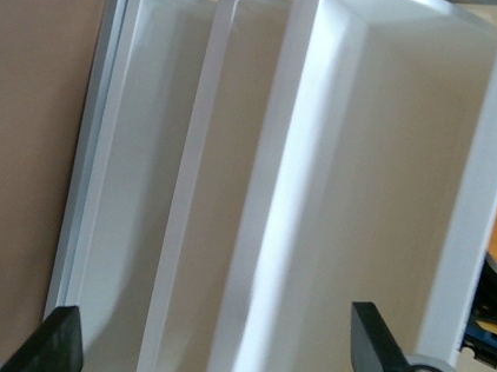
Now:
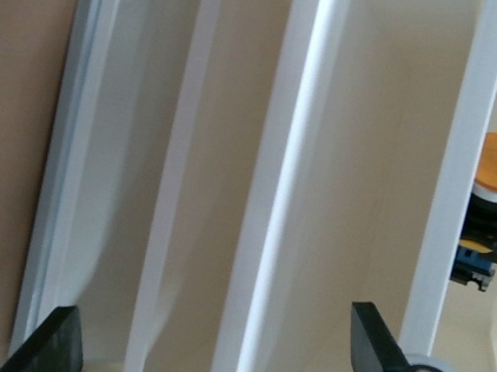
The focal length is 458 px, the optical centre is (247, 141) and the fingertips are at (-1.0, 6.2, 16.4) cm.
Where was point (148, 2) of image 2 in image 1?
[167, 45]
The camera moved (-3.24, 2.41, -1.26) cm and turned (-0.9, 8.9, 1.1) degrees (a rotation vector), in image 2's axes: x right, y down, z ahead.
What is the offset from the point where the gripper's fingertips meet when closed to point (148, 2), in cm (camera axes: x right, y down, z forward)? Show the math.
Match in image 1: (167, 45)
Lens distortion: small
With the camera's turn undone = (167, 45) rotated by (0.9, -8.9, -1.1) degrees = (89, 36)
Shift in x = 89 − 148 = -59 px
Pixels from centre = 89 − 247 = -158 px
Depth = (focal length × move right − pixels from centre × move ahead) / shift = (458 × (-3.24) − (-158) × (-1.26)) / (-59) = (-1483.92 − 199.08) / (-59) = -1683 / (-59) = 28.5 cm
Right of the camera = (x − centre x) × depth / focal length = (148 − 247) × 28.5 / 458 = -6.2 cm
Down from the camera = (y − centre y) × depth / focal length = (2 − 141) × 28.5 / 458 = -8.6 cm
Offset = (right, down, depth) − fingertips = (-6.2, -8.6, 28.5) − (-1.0, 6.2, 16.4) = (-5.2, -14.8, 12.1) cm
Is that point where the fingertips would close? no
